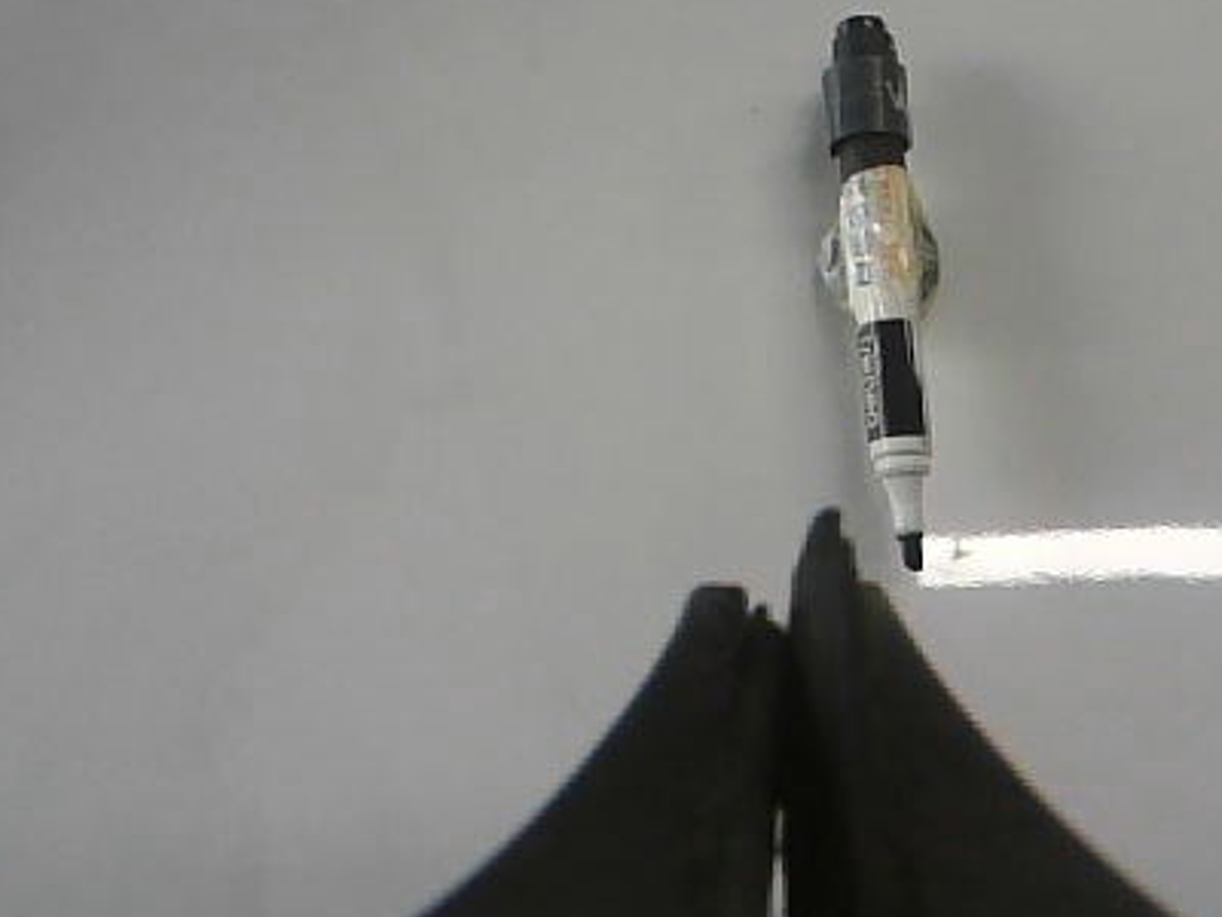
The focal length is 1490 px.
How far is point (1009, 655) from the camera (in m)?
0.362
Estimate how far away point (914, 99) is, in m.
0.393
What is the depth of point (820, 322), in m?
0.381
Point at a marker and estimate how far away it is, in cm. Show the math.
Position in the image: (890, 264)
Edges: (843, 24), (923, 485)
Apparent span = sqrt((923 - 843)^2 + (485 - 24)^2) = 468 px
Real span ≈ 11.6 cm
Depth = focal length * real span / apparent span = 1490 * 11.6 / 468 = 36.9 cm
